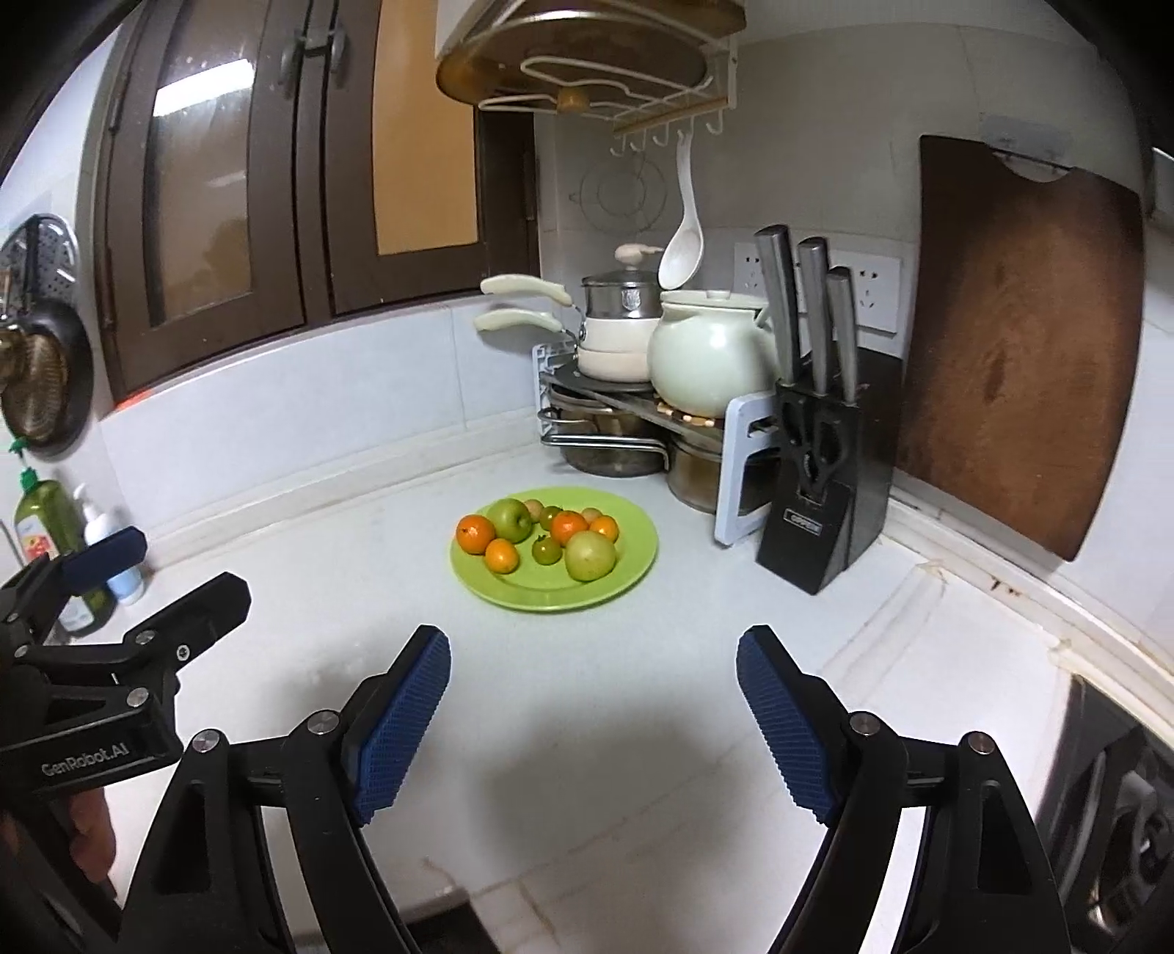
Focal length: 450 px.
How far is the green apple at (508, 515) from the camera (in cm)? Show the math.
Actual span ≈ 5.1 cm
Endpoints: (499, 500), (523, 540)
Span in the image = √((523 - 499)² + (540 - 500)²) = 47 px
Distance = focal length · actual span / span in the image = 450 · 5.1 / 47 = 48.8 cm
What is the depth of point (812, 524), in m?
0.395
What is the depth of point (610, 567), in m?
0.431
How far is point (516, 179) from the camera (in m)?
0.613
